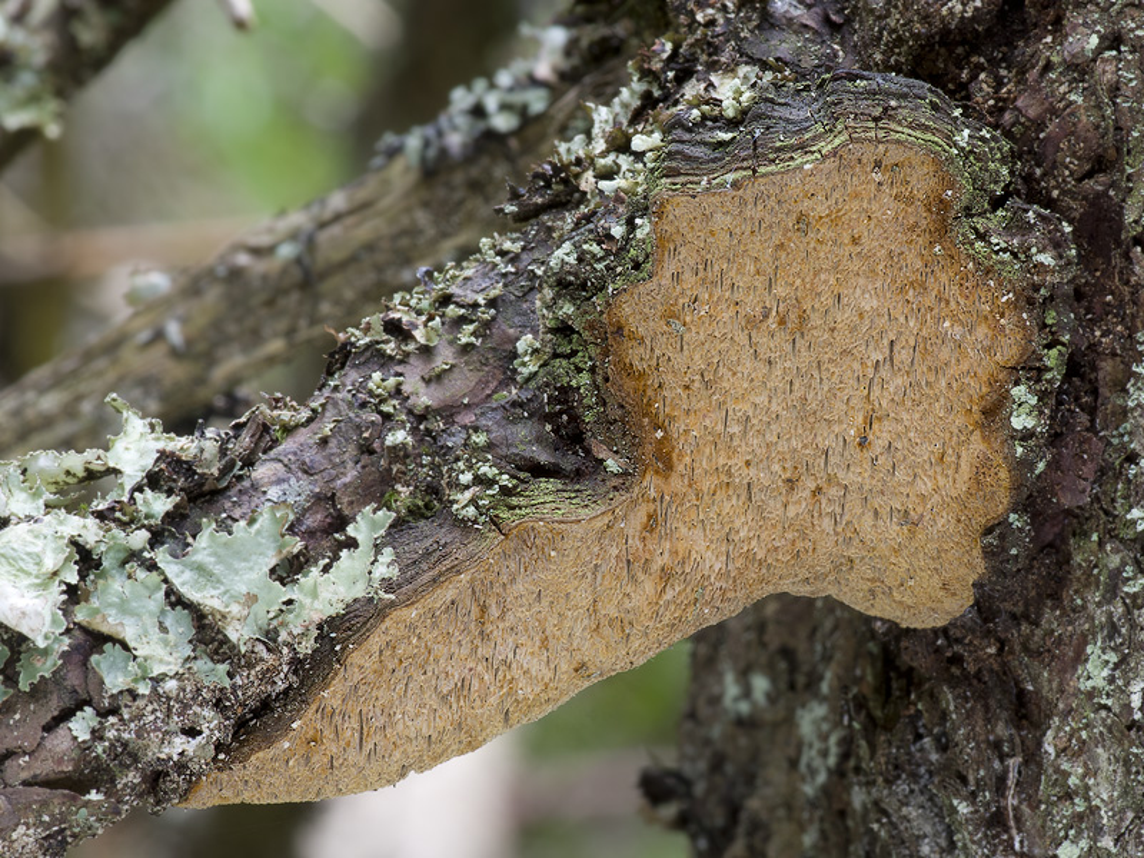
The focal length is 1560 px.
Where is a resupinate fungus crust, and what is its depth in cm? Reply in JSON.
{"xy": [737, 459], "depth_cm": 19.6}
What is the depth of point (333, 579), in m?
0.182
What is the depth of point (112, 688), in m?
0.177
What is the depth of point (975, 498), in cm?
19.9
